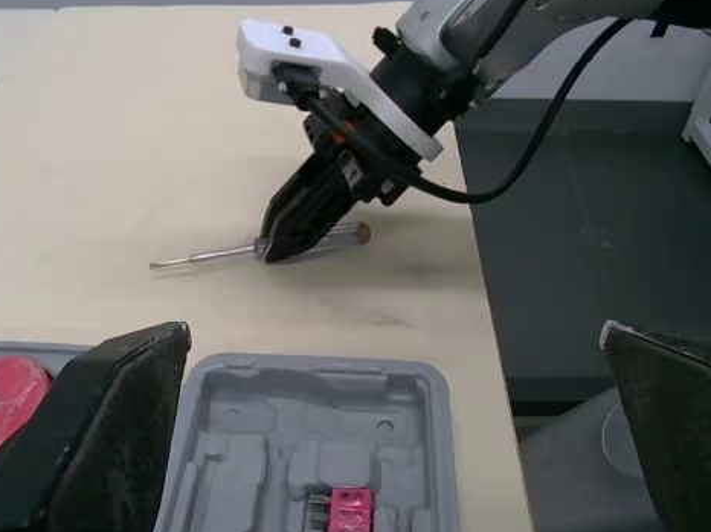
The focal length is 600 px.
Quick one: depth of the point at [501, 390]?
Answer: Close to 29.4 centimetres.
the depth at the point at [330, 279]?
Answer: Depth: 34.7 centimetres.
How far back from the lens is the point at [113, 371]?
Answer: Roughly 7.3 centimetres from the viewpoint.
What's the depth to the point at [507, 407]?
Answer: I'd estimate 28.8 centimetres.
